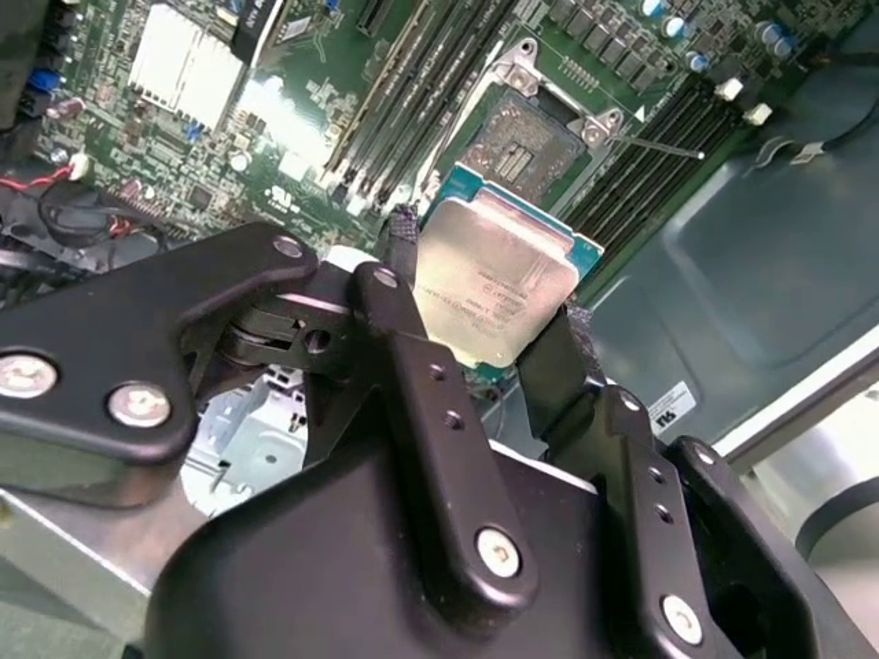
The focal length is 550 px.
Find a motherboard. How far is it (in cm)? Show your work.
Location: (594, 106)
Opposite edges: (43, 129), (754, 129)
Apparent size = 754 - 43 = 711 px
Real size ≈ 36.7 cm
Distance from the camera = focal length * real size / apparent size = 550 * 36.7 / 711 = 28.4 cm
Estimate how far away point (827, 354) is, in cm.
17.5
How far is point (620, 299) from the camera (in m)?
0.31
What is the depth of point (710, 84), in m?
0.25
